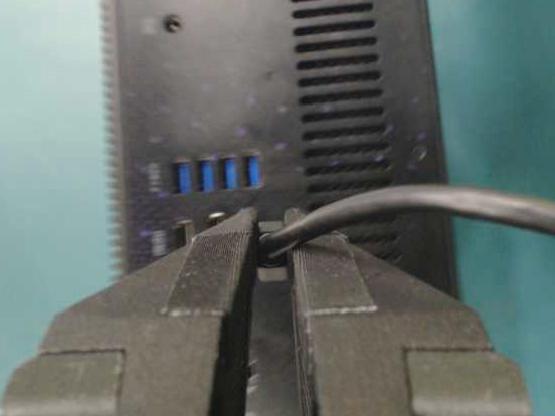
1. Measure the straight-line distance from the spot at pixel column 195, row 157 to the spot at pixel column 0, row 212. (Unit: centimeters)
roughly 15 cm
2. Estimate the camera's range to the spot at pixel column 286, row 189. (Unit: centimeters)
roughly 20 cm
3. Please report the distance between the lens and the spot at pixel column 195, row 157. (Unit: centimeters)
roughly 20 cm
4. The spot at pixel column 357, row 162 is how far from the camera (centimeters)?
roughly 20 cm
5. If you measured straight from the spot at pixel column 286, row 189 to the spot at pixel column 147, row 25 with a ruler, what would you get (centimeters)?
roughly 7 cm
6. Which lies at a shorter distance from the camera: the spot at pixel column 178, row 89 or the spot at pixel column 0, row 212?
the spot at pixel column 178, row 89
7. I'm checking: the spot at pixel column 147, row 25 further than 50 cm from the camera? Answer yes or no.
no
